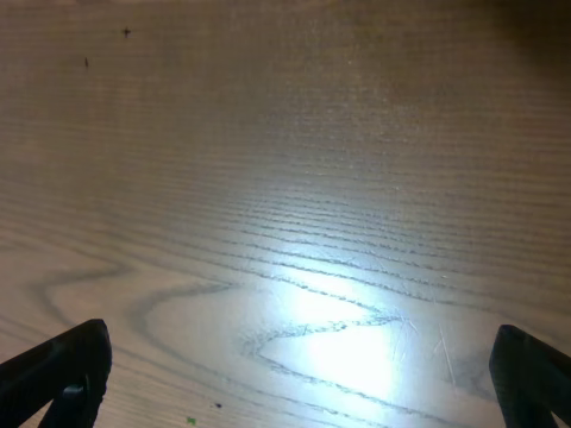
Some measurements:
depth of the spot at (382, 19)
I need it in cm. About 19.9 cm.
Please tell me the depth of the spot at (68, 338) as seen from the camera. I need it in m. About 0.085 m from the camera.
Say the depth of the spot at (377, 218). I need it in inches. Its depth is about 8.8 in.
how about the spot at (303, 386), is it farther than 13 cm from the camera Yep
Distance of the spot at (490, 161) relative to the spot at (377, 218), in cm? approx 6.7 cm
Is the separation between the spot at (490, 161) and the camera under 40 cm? Yep
